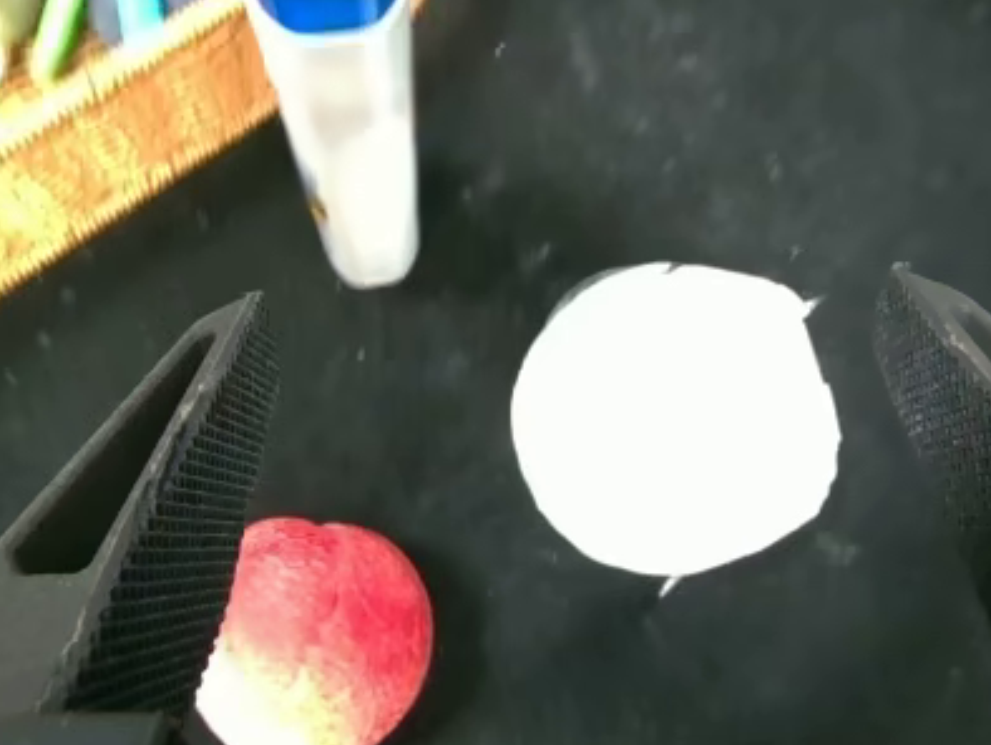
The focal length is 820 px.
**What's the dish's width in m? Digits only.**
0.105

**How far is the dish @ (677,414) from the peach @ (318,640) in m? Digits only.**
0.129

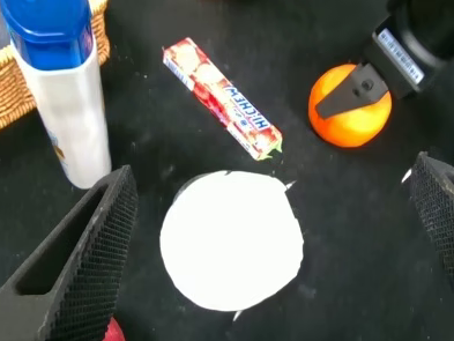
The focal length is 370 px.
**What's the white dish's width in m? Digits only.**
0.103

